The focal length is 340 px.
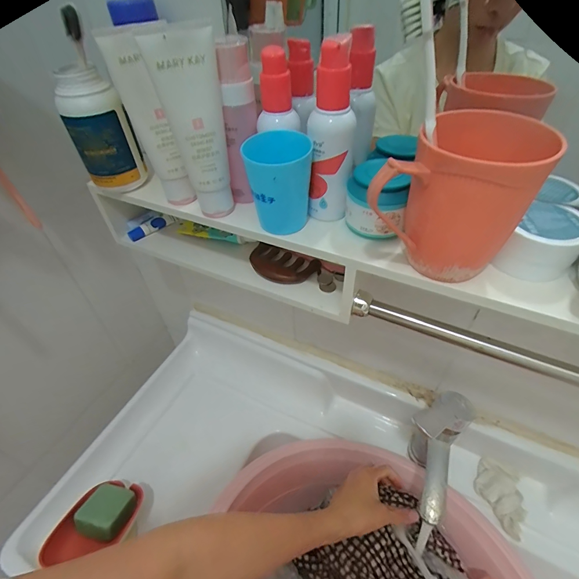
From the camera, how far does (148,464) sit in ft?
1.90

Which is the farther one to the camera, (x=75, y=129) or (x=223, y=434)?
(x=223, y=434)

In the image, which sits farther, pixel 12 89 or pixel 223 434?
pixel 223 434

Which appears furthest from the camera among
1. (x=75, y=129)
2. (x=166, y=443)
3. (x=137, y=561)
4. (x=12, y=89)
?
(x=166, y=443)

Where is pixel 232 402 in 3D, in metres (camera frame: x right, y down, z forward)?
(-0.109, 0.217, 0.645)

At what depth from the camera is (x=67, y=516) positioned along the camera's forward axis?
1.528 ft

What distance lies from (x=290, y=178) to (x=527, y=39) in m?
1.67

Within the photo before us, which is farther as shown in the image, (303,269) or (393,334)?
(393,334)

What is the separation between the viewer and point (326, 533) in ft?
1.24

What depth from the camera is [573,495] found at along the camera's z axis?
0.48 metres

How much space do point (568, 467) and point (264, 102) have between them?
1.998 feet

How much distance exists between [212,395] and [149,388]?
12.0cm

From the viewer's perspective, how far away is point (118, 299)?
735 mm

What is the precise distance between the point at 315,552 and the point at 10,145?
67.4 centimetres

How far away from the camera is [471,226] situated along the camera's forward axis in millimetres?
228

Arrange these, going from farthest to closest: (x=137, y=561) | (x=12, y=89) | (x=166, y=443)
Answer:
(x=166, y=443), (x=12, y=89), (x=137, y=561)

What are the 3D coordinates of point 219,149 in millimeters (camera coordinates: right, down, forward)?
(-67, -134, 320)

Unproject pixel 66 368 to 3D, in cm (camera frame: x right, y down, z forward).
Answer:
(-44.7, 15.7, 67.1)

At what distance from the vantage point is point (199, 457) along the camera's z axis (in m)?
0.60

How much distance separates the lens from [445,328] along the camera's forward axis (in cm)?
34.1

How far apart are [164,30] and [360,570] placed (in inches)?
23.80

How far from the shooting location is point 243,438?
61.2cm

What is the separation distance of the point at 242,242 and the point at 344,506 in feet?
1.18
